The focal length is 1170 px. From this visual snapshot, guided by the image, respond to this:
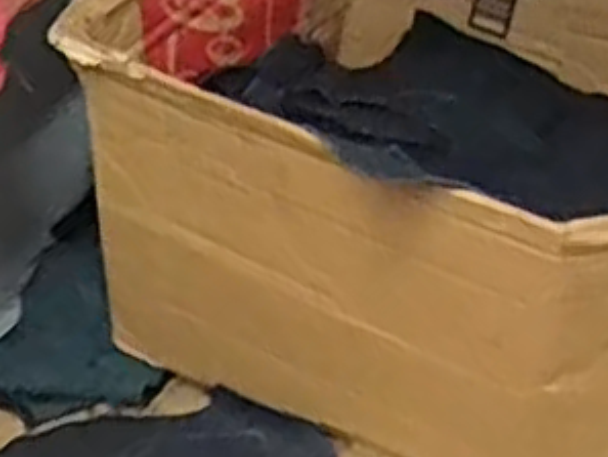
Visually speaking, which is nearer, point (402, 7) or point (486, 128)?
point (486, 128)

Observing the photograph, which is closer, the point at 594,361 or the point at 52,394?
the point at 594,361

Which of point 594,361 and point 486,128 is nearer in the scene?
point 594,361

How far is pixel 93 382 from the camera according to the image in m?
0.769

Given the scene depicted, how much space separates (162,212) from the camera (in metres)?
0.669

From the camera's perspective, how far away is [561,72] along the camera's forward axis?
92.0cm

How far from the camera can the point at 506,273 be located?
1.808ft

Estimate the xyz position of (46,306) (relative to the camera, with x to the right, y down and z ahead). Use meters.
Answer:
(-0.180, 0.055, 0.847)

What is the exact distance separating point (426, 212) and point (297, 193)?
0.074 meters

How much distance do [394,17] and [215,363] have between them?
352 mm

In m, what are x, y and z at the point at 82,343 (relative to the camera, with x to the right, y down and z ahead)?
(-0.145, 0.077, 0.796)

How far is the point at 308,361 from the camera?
67.5 centimetres

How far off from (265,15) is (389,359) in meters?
0.306

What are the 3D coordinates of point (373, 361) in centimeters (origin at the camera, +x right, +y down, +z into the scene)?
(3.9, 7.4, 64.3)

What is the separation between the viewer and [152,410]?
76.3 centimetres

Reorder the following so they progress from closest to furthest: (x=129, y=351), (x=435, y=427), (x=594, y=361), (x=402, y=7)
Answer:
(x=594, y=361)
(x=435, y=427)
(x=129, y=351)
(x=402, y=7)

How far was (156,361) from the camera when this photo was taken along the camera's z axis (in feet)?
2.502

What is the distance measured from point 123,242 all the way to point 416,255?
0.208m

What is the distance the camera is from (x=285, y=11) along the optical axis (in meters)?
0.858

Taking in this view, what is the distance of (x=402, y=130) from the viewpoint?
0.709 meters

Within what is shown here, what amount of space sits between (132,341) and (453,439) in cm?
22.9

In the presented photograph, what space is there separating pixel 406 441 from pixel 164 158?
0.212 metres

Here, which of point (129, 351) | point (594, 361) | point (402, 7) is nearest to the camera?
point (594, 361)
